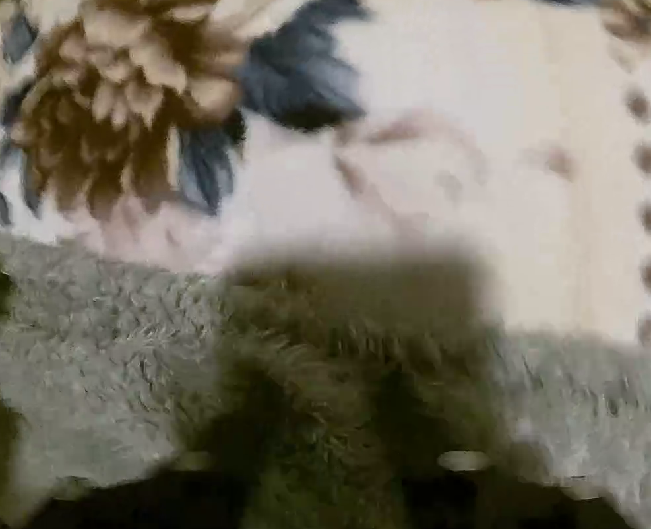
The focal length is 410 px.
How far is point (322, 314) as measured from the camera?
0.105m

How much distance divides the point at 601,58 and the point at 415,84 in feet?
0.186

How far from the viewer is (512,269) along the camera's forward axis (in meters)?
0.095

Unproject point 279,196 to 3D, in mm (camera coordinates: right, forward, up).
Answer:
(-12, 107, 18)

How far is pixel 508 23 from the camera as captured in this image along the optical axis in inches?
3.50

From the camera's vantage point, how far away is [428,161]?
0.321 feet

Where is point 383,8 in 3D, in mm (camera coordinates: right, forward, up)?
(16, 96, 72)

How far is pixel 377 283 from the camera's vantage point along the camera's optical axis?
4.10 inches

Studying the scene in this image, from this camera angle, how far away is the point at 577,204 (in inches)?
3.51

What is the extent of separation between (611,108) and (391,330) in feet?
0.286

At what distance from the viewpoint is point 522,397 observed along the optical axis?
0.310 feet

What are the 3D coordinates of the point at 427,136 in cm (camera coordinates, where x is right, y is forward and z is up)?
(2.6, 9.7, 3.3)

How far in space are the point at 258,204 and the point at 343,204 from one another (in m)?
0.024

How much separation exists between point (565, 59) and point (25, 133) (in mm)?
199

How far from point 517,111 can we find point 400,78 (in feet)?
0.105

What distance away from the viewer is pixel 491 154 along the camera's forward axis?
94 mm

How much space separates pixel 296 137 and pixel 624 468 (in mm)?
136

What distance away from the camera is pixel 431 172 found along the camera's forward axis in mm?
98
